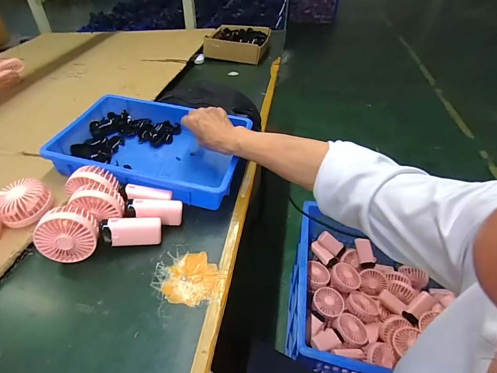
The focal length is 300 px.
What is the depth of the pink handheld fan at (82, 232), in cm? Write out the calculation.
Edge pixels: (32, 234), (161, 234)
Physical span ≈ 20.1 cm
Apparent span = 161 − 32 = 129 px
Depth = focal length × physical span ÷ apparent span = 300 × 20.1 ÷ 129 = 46.7 cm
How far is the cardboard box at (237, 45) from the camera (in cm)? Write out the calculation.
Edge pixels: (203, 39), (268, 47)
Physical span ≈ 23.5 cm
Apparent span = √((268 − 203)² + (47 − 39)²) = 65 px
Depth = focal length × physical span ÷ apparent span = 300 × 23.5 ÷ 65 = 108.5 cm
